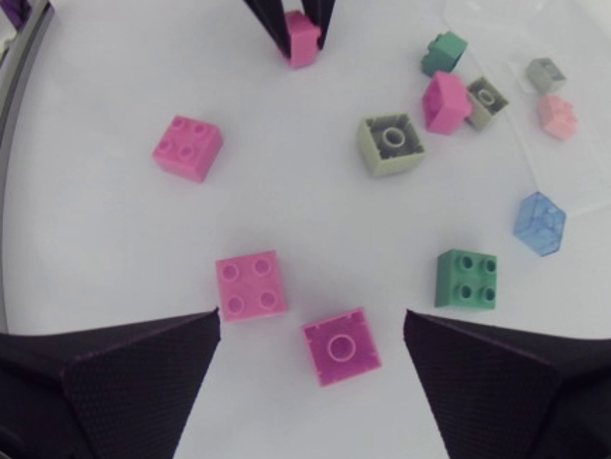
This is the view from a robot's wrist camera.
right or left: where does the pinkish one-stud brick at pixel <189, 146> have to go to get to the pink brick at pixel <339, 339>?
right
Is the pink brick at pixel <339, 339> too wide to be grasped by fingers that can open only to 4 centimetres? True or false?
false
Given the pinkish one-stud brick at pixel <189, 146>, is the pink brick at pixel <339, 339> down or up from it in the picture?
down
